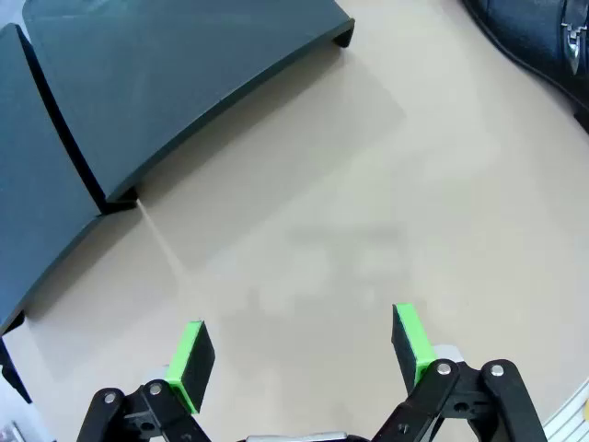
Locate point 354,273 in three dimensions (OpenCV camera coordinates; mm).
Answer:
(44, 34, 241)

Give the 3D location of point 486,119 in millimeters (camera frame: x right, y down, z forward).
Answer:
(157, -89, 235)

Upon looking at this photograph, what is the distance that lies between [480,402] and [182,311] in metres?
0.231

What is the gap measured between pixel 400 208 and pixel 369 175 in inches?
1.35

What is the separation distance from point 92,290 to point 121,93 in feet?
0.604

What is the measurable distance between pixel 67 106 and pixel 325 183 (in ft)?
0.689

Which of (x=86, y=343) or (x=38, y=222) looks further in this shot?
(x=86, y=343)

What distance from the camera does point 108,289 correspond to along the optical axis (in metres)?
0.271

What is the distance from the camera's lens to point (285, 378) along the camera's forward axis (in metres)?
0.241

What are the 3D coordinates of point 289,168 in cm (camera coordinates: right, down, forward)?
(-0.5, -4.5, 25.6)

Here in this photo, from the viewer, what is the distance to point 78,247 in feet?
0.918

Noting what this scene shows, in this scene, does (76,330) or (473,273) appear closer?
(473,273)

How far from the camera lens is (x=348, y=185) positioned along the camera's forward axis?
9.75 inches

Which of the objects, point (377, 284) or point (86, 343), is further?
point (86, 343)

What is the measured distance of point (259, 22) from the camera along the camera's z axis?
0.196 metres

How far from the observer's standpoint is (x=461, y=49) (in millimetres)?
243

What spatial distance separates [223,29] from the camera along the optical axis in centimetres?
19.7

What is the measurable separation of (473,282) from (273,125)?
0.651 feet

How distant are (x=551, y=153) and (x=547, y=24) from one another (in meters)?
0.112

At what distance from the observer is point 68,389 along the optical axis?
271 mm

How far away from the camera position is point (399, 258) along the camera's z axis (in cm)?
23.7
